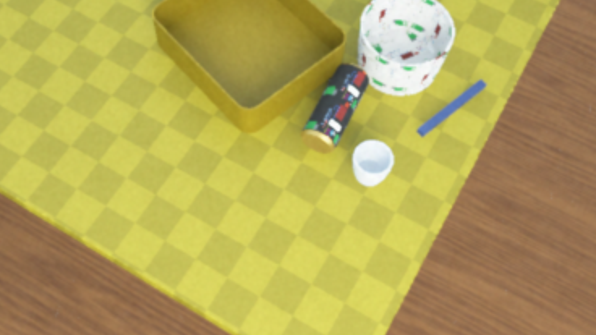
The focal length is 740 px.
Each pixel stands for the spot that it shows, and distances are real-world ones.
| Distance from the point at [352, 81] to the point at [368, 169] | 13 centimetres |
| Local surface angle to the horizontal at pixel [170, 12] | 90 deg |
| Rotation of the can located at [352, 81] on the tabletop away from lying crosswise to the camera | 64 deg |
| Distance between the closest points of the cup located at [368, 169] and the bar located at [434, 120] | 8 centimetres |
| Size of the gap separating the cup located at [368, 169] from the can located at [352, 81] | 3 centimetres |
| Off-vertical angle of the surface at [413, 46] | 89 deg |
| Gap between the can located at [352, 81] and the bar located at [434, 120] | 9 centimetres |
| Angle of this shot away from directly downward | 26 deg |
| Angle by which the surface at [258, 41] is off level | 0 deg |
